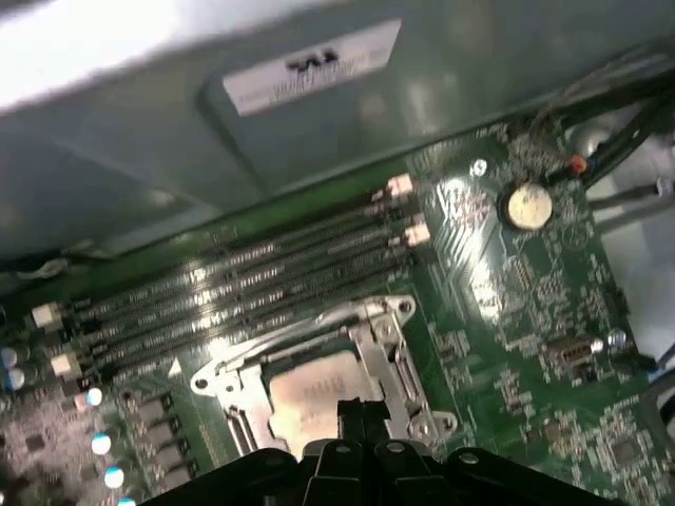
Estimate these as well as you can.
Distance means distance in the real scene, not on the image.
Calculate the distance from the point at (56,211) to the point at (533,123). Tell me briefly. About 18.5 centimeters.
How far is the point at (668,201) from the point at (85,327)? Tell me briefly. ~28.0 centimeters
What's the range from the camera to the point at (56,211)? Tell me briefly. 10.6 centimeters, roughly.
How far is the point at (525,22) from me, looking through this camera? Tell me briefly. Looks like 8.8 centimeters.
What's the distance from my viewpoint to the point at (460,160)? Tell me briefly. About 18.7 centimeters.
Of the two, the point at (85,327) and the point at (668,201), which one is farther back? Tell me briefly. The point at (668,201).
